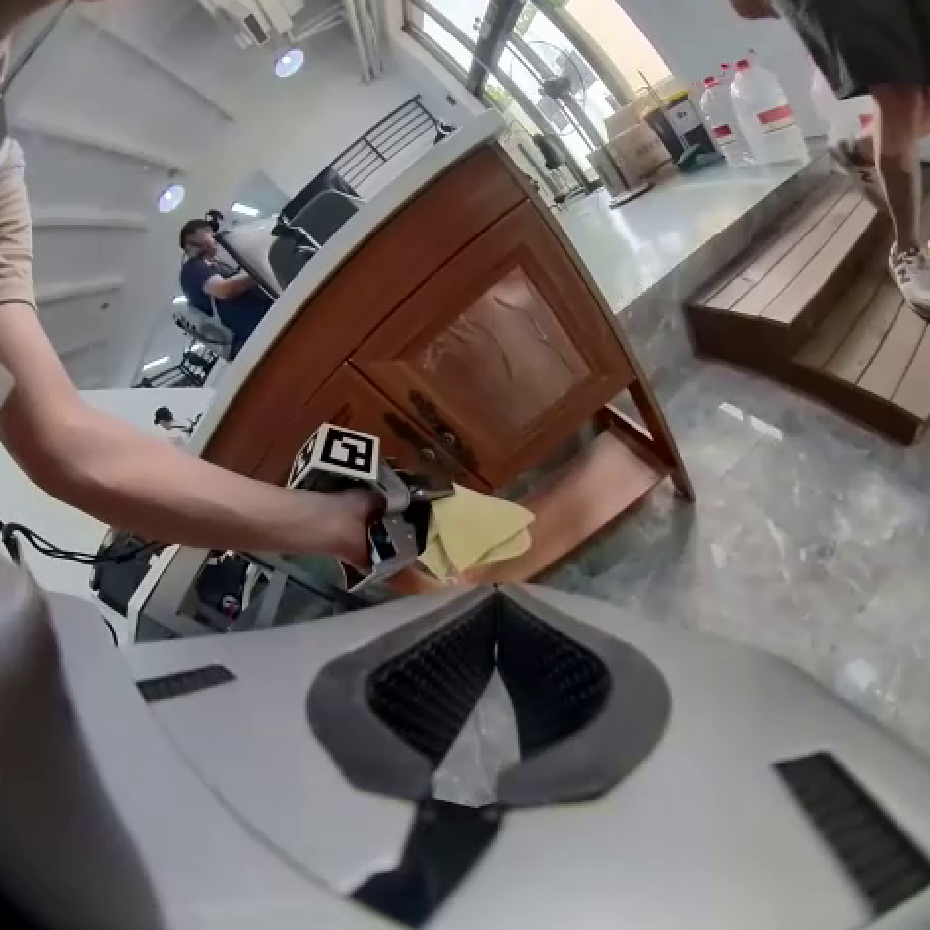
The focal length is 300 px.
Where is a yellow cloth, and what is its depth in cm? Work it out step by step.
Position in the image: (475, 531)
Opposite edges: (470, 570), (487, 495)
Span in pixels = sqrt((487 - 470)^2 + (570 - 495)^2) = 77 px
Real span: about 10.4 cm
Distance from the camera = focal length * real span / span in pixels = 300 * 10.4 / 77 = 40.5 cm
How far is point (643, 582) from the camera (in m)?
0.567
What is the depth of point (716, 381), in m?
0.747
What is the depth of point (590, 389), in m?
0.406
